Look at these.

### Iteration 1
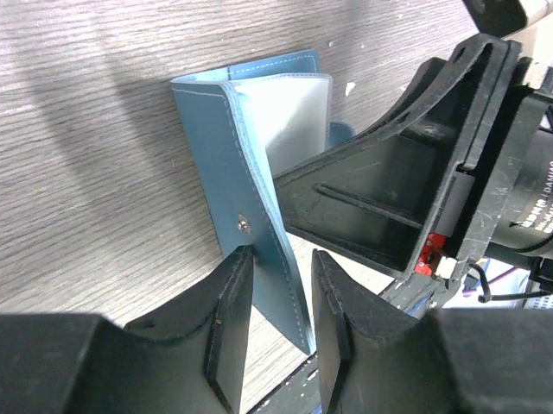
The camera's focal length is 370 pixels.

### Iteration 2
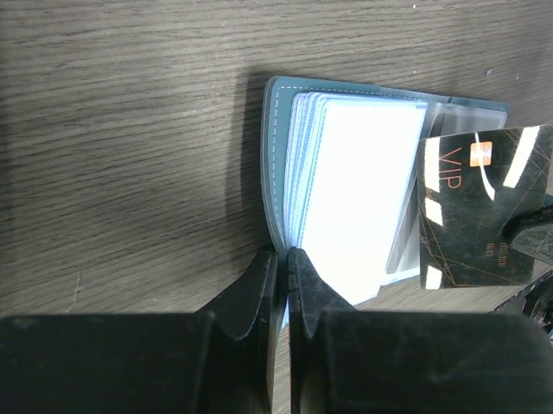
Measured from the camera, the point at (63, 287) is 0.118m away.

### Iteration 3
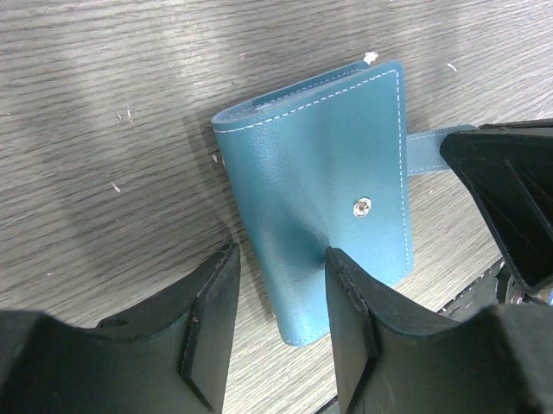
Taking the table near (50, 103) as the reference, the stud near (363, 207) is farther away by 0.050m.

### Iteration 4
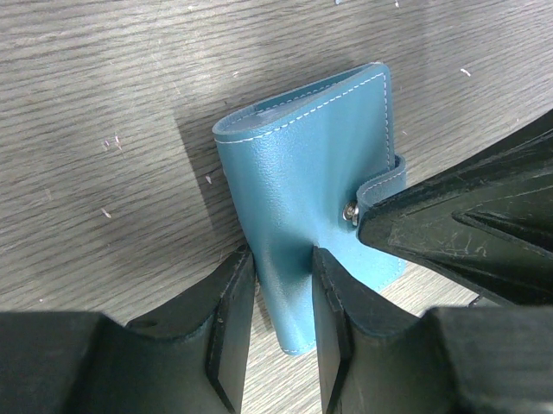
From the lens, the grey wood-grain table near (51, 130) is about 0.103m away.
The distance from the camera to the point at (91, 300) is 0.124m.
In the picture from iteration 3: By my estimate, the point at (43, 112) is 0.102m from the camera.
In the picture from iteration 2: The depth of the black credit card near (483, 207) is 0.170m.
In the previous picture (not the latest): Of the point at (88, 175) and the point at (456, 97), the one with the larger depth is the point at (456, 97).
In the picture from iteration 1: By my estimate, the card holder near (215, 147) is 0.142m from the camera.
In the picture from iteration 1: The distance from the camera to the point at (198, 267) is 0.197m.
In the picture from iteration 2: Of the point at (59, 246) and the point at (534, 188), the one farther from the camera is the point at (534, 188).
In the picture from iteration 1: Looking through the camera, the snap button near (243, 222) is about 0.151m away.
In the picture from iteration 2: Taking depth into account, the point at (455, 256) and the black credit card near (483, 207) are 0.027m apart.
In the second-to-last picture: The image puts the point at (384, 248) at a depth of 0.170m.
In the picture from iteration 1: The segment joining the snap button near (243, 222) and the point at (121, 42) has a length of 0.084m.
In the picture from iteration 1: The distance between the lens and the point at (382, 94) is 0.263m.
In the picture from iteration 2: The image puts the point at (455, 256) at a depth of 0.180m.
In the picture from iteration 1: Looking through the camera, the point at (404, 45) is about 0.264m away.
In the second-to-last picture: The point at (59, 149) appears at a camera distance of 0.107m.
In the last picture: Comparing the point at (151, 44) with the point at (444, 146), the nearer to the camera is the point at (151, 44).
